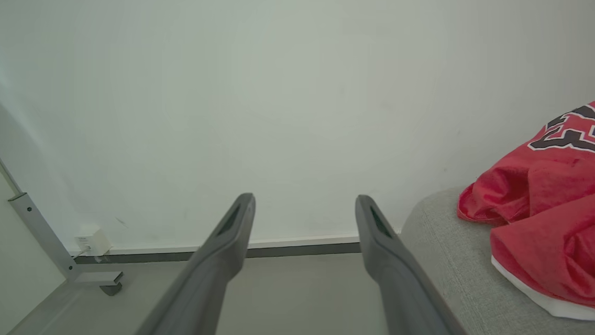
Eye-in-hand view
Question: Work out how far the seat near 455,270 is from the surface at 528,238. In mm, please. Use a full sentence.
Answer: The 3D distance between the seat near 455,270 and the surface at 528,238 comes to 90mm.

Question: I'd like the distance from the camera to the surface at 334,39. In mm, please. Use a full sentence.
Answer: Seen from the camera, the surface at 334,39 lies at a depth of 514mm.

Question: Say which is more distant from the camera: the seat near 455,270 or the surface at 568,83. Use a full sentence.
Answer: Of the seat near 455,270 and the surface at 568,83, the camera is farther from the surface at 568,83.

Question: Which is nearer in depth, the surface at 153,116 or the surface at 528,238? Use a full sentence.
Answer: The nearer to the camera, of the surface at 153,116 and the surface at 528,238, is the surface at 528,238.

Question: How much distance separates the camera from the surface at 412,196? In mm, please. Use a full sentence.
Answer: Seen from the camera, the surface at 412,196 lies at a depth of 641mm.

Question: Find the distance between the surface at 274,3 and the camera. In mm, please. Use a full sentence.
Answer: The surface at 274,3 is at a depth of 501mm.

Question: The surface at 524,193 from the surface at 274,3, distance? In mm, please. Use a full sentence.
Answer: The distance of the surface at 524,193 from the surface at 274,3 is about 522mm.

